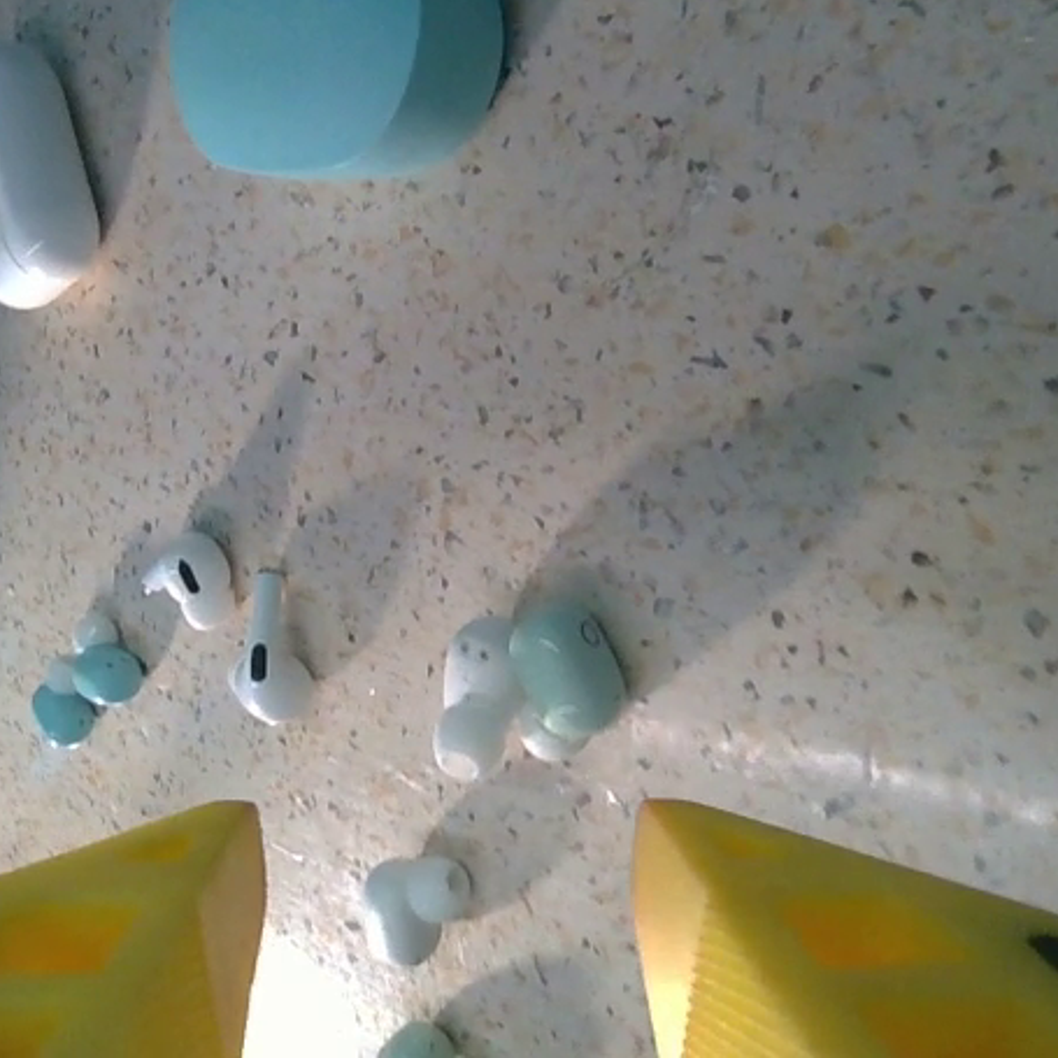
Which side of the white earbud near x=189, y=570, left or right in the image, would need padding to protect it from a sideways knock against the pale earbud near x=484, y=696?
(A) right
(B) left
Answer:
(A) right
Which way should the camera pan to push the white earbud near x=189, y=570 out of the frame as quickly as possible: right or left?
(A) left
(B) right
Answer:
(B) right
